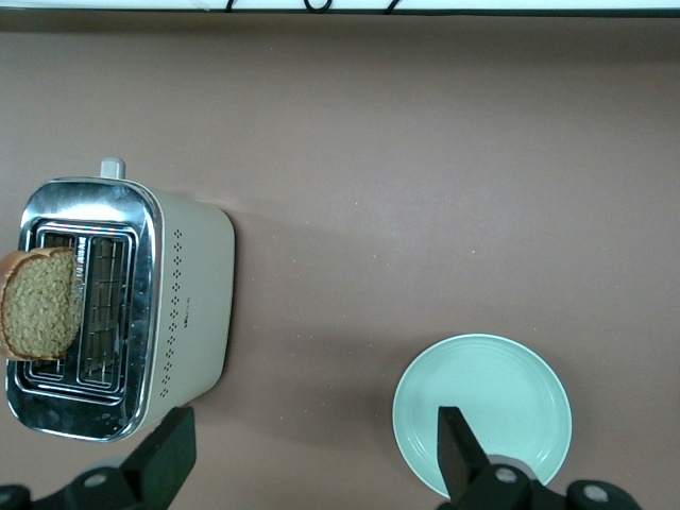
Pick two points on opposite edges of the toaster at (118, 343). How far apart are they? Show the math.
Actual span ≈ 24.2 cm
Edges: (109, 441), (134, 182)
Apparent span = √((134 − 109)² + (441 − 182)²) = 260 px
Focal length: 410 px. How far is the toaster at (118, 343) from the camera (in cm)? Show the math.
Depth = focal length × actual span ÷ apparent span = 410 × 24.2 ÷ 260 = 38.2 cm
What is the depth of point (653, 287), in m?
0.46
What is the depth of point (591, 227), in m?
0.48
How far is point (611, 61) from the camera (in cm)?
47.6
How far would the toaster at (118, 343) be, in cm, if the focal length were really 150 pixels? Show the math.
Depth = focal length × actual span ÷ apparent span = 150 × 24.2 ÷ 260 = 14.0 cm
